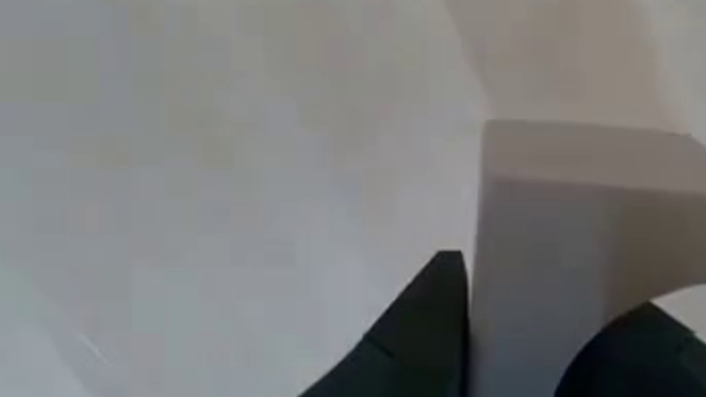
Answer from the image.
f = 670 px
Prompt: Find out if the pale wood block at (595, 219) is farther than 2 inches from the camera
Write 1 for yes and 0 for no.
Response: 1

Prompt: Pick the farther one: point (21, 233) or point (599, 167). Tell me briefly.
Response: Point (21, 233) is the farther one.

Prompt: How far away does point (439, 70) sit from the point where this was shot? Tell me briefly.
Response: I'd say 6.7 inches.

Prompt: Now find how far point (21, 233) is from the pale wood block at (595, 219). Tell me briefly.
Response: roughly 6.4 inches

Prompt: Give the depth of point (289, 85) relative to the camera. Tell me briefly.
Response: Looks like 6.8 inches.

